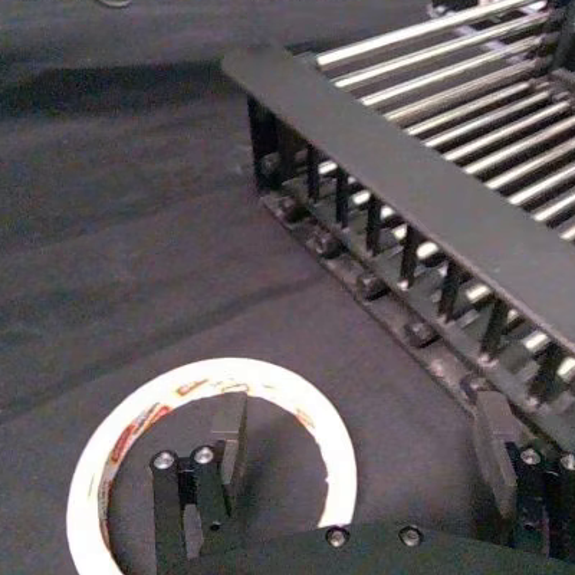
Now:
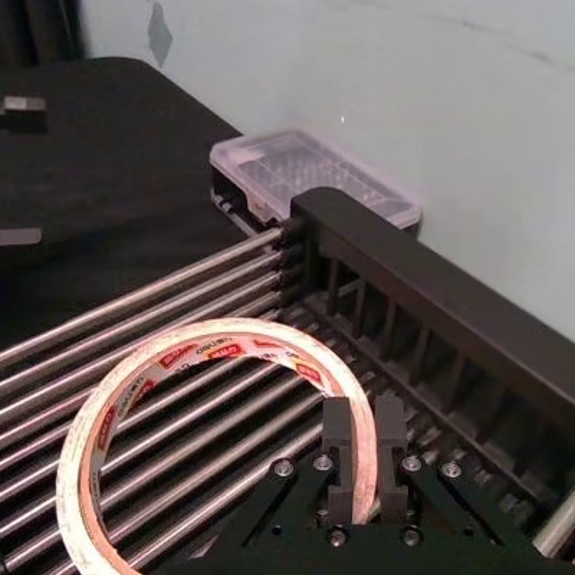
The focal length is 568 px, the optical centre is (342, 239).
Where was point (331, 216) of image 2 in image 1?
out of view
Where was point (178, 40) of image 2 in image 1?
out of view
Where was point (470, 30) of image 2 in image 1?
out of view
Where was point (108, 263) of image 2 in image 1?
hidden
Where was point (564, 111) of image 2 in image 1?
out of view
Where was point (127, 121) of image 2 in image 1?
out of view
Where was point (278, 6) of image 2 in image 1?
out of view
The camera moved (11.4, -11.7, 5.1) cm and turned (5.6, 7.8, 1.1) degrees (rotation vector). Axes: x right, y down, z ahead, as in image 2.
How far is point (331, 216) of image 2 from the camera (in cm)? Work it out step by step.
Match in image 1: out of view, so can't triangulate
Depth by eye ≈ 32.3 cm
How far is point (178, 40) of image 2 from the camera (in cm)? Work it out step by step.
Match in image 1: out of view, so can't triangulate
Depth by eye ≈ 64.8 cm
